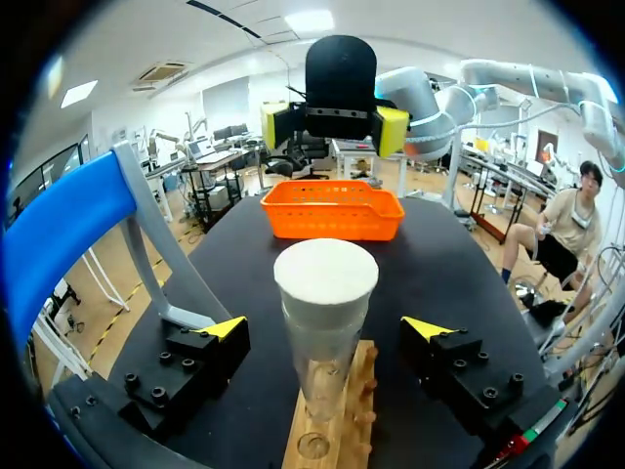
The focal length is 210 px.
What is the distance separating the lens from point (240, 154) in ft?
6.229

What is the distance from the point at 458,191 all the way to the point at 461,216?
143.6cm

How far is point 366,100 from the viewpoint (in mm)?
159

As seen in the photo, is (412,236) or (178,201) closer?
(412,236)

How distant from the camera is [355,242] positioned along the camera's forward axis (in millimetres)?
433

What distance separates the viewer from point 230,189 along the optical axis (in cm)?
241.3

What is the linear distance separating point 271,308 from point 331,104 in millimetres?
280

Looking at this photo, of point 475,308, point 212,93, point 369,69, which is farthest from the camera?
point 212,93

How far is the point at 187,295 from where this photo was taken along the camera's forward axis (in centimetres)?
31.1

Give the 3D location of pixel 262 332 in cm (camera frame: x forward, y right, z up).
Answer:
(26.1, -8.3, -12.2)

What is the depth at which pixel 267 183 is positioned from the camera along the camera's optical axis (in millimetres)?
3093

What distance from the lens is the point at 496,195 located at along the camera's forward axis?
2.564 meters

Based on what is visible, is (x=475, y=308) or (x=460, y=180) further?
(x=460, y=180)

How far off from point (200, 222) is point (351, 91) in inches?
92.89

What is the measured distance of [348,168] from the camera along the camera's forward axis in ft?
5.579

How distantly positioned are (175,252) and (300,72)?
17.791 ft

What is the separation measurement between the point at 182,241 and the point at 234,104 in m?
4.464

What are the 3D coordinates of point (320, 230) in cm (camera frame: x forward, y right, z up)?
(42.9, -0.3, 3.0)

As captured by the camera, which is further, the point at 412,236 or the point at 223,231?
the point at 223,231

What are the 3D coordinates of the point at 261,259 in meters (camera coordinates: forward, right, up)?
(0.396, -0.120, -0.030)

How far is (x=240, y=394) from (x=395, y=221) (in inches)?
15.33

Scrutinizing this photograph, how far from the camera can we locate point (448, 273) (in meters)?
0.343

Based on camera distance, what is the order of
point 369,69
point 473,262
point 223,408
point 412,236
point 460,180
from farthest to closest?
point 460,180
point 412,236
point 473,262
point 223,408
point 369,69
